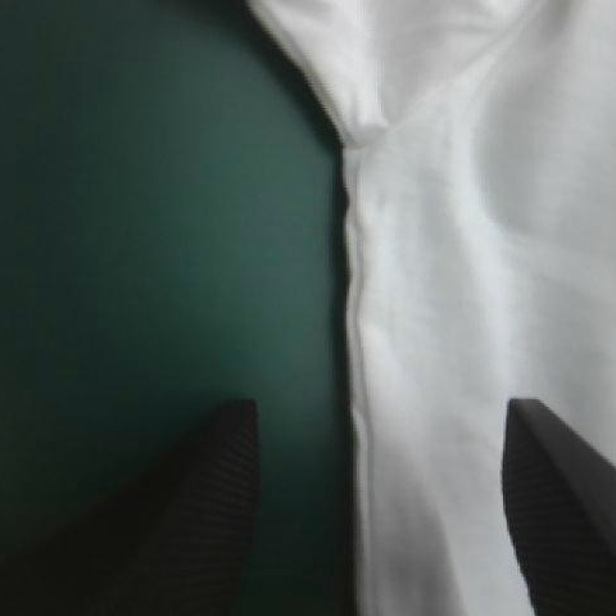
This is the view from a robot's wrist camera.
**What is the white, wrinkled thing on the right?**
A piece of fabric

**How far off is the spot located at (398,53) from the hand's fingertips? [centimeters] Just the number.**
8.9

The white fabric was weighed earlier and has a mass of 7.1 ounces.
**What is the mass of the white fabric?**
The white fabric has a mass of 7.1 ounces.

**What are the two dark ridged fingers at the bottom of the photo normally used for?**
Gripping objects

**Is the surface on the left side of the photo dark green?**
Yes, it is

